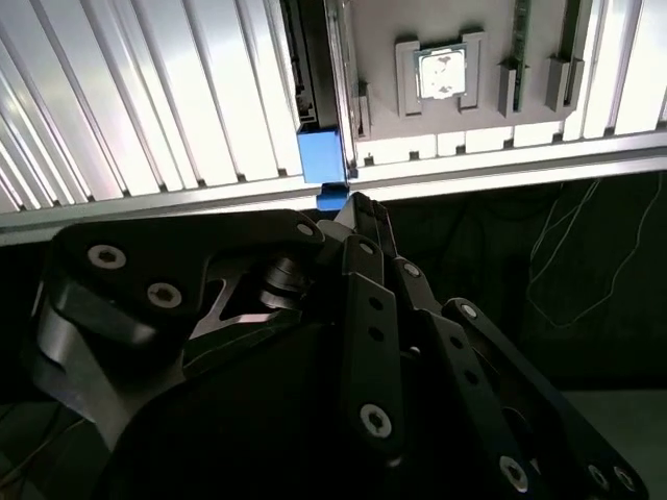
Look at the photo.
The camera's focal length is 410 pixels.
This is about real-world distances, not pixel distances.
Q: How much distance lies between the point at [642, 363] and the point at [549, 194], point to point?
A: 36.1 in
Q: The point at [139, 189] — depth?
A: 15.7 in
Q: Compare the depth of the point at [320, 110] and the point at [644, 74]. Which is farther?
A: the point at [644, 74]
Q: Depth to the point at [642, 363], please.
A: 64.0 in
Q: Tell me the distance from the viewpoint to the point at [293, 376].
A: 3.0 in
